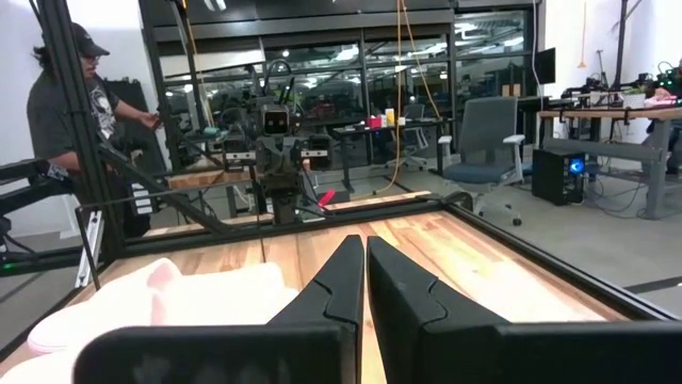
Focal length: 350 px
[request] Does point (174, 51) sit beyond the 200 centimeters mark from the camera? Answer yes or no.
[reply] Yes.
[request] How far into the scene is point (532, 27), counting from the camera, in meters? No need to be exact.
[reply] 4.80 meters.
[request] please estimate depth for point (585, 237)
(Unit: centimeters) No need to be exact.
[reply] 273 centimeters.
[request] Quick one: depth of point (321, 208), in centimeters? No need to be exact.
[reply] 84 centimeters.
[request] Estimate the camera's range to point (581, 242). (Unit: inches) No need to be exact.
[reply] 104 inches.
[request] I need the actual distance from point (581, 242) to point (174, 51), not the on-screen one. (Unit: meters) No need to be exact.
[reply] 5.27 meters.
